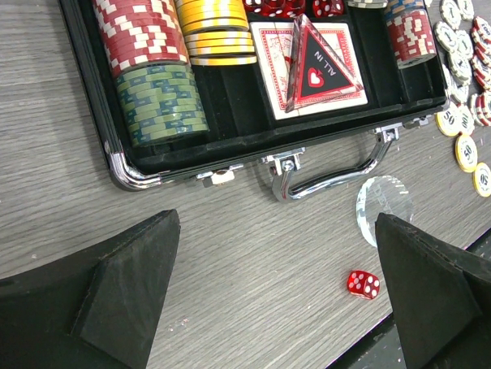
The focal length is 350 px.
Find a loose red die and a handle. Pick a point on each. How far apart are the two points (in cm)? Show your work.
Loose red die: pixel (363, 284), depth ≈ 26.9 cm
Handle: pixel (328, 177), depth ≈ 26.8 cm
Difference in the image plane ≈ 8.7 cm
Depth difference = 26.9 - 26.8 = 0.1 cm
Straight-line distance = √(difference in the image plane² + depth difference²) = √(8.7² + 0.1²) = 8.7 cm
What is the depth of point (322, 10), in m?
0.270
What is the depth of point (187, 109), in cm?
17.2
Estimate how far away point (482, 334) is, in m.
0.070
